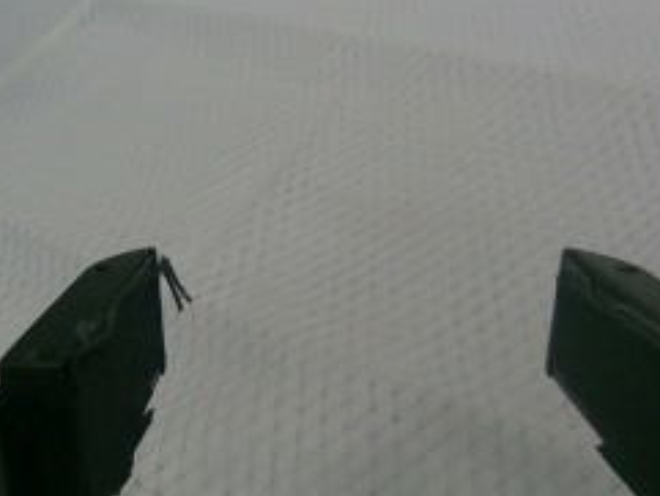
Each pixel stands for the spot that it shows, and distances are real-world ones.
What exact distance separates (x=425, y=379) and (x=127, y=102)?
203mm

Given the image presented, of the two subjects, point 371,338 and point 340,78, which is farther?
point 340,78

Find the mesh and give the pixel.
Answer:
[412,132]

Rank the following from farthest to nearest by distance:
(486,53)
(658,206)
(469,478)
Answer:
(486,53) > (658,206) > (469,478)

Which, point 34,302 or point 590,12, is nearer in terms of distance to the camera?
point 34,302

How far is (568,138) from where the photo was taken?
24.1 cm

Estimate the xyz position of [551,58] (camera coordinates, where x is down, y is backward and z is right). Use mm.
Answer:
(-85, -272, 99)

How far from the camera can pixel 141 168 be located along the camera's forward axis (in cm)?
26.1

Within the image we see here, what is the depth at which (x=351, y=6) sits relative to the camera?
1.045 ft

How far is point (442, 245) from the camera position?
0.216m

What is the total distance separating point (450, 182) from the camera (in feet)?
0.767

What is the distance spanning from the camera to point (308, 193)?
24.0cm

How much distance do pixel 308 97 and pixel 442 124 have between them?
0.064 m

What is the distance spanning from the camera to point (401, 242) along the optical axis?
8.62 inches

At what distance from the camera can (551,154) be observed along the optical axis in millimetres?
236

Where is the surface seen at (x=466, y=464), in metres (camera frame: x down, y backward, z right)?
(0.061, -0.168, 0.038)

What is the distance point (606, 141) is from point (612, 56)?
5.5 cm

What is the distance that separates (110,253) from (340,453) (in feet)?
0.398
